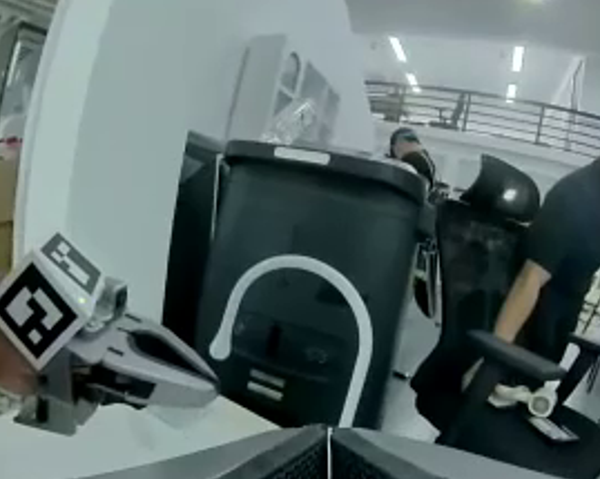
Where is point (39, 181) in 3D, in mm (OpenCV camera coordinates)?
(-511, -119, 580)

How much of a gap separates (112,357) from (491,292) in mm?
986

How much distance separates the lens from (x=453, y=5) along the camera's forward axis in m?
4.384

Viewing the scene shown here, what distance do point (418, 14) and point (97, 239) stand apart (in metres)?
6.066

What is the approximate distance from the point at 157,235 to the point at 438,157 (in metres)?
5.467

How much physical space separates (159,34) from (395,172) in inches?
21.30

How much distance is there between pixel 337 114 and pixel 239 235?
2.515 meters

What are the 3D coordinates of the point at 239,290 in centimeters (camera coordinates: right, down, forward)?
(-8.2, 6.9, 45.2)

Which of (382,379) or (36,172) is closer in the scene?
(36,172)

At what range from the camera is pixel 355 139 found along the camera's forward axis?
356.5cm

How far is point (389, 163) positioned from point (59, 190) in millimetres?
633

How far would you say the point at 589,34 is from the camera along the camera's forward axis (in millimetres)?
3651

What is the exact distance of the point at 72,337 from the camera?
222 mm

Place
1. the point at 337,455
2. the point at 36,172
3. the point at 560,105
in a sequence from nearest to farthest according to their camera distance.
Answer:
the point at 337,455, the point at 36,172, the point at 560,105

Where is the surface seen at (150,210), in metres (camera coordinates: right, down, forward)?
(-0.308, -0.062, 0.673)

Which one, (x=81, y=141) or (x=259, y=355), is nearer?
(x=81, y=141)

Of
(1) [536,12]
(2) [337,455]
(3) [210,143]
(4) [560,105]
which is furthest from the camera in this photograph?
(4) [560,105]

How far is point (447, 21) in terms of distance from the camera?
15.420ft

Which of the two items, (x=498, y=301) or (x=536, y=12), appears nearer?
(x=498, y=301)

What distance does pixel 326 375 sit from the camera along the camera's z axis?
78.4cm

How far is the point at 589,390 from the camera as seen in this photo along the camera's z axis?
2004 millimetres

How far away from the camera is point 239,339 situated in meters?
0.862

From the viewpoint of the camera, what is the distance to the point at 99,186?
558 millimetres
